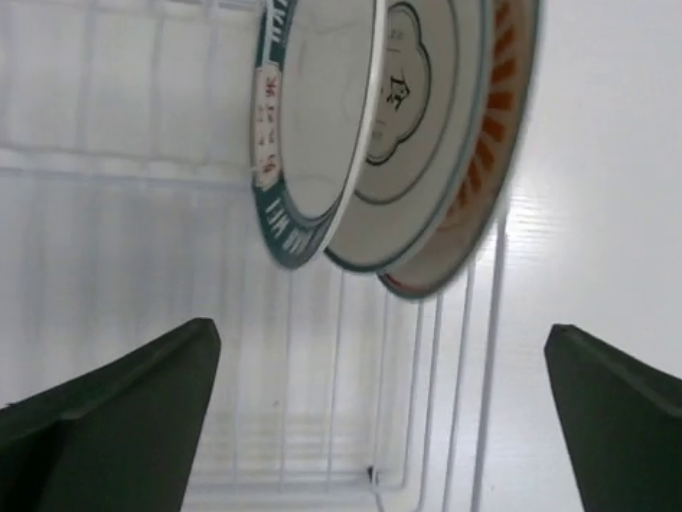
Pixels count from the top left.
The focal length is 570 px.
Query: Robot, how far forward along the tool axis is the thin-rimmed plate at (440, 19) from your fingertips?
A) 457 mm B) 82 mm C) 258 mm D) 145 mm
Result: D
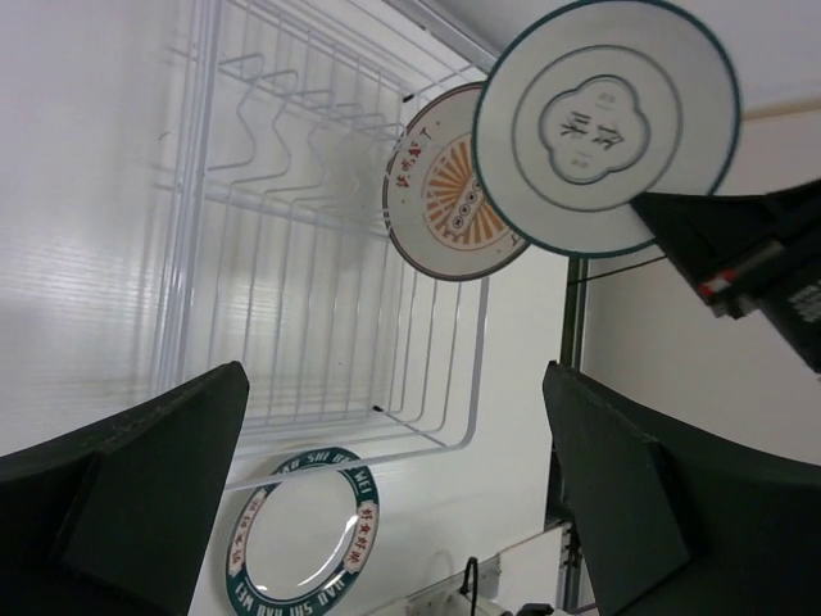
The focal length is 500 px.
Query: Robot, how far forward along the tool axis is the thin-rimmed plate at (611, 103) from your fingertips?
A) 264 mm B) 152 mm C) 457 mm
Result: A
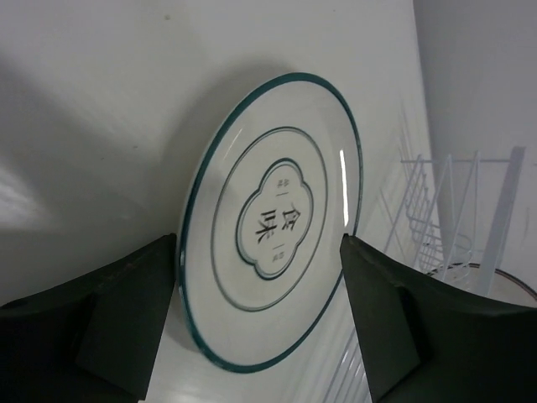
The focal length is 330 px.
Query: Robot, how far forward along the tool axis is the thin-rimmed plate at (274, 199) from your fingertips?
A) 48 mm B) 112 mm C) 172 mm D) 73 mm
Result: A
